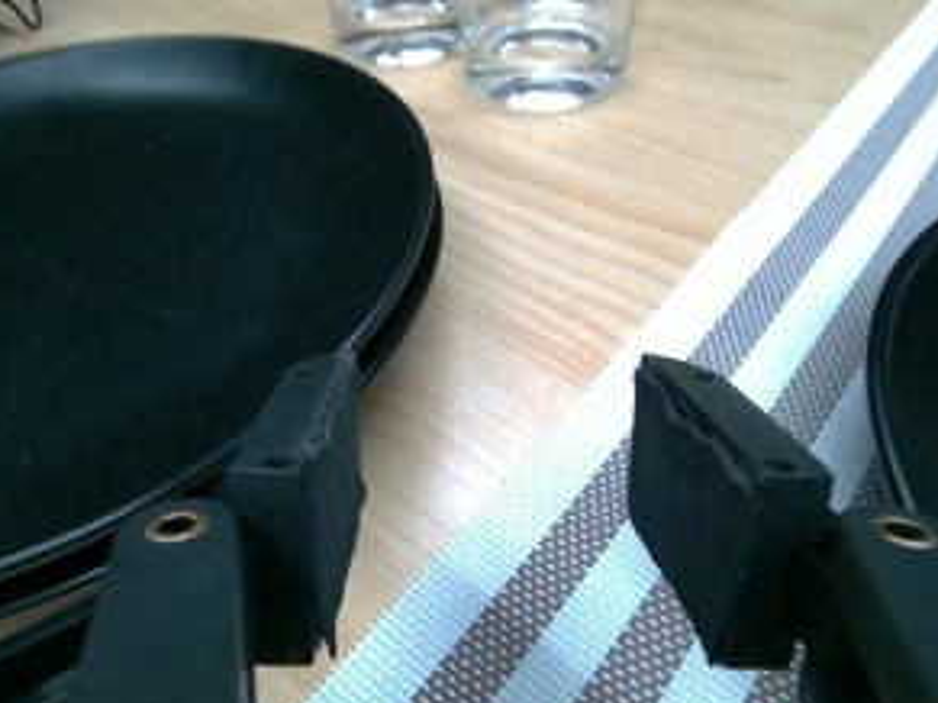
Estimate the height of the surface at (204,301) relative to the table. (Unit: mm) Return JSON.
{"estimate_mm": 19}
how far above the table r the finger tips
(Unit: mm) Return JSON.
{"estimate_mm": 41}
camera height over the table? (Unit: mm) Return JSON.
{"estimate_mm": 130}
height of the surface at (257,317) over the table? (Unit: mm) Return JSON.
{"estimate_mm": 18}
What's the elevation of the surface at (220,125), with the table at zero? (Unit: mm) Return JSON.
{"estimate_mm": 22}
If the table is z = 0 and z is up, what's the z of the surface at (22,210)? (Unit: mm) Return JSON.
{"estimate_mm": 19}
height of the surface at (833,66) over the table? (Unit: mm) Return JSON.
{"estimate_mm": 0}
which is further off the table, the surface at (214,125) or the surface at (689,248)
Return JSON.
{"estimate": "surface at (214,125)"}
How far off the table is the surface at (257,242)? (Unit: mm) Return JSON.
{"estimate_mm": 19}
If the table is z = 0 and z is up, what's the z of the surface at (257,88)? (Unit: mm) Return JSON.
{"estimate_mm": 28}
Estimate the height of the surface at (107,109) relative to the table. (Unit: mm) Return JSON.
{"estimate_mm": 23}
